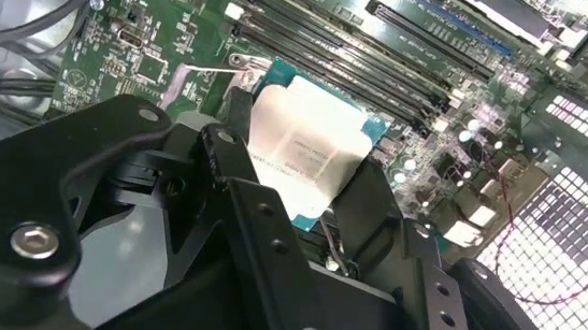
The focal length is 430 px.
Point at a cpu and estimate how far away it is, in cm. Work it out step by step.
Pixel: (309, 153)
Edge pixels: (252, 106), (349, 180)
Apparent span = √((349 - 252)² + (180 - 106)²) = 122 px
Physical span ≈ 4.3 cm
Depth = focal length · physical span / apparent span = 430 · 4.3 / 122 = 15.2 cm
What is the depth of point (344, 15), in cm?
25.7
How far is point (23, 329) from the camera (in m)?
0.06
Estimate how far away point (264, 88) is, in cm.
13.5
